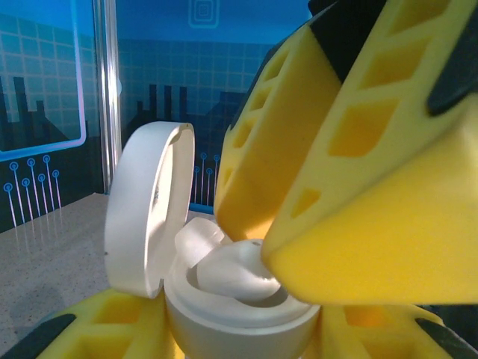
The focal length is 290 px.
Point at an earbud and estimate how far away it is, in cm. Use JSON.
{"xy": [231, 271], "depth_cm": 6.2}
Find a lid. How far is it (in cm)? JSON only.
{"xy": [135, 213], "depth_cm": 5.1}
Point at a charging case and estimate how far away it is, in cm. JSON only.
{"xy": [213, 325], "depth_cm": 5.6}
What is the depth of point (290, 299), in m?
0.061
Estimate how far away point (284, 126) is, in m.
0.082
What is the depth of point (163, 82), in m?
0.746
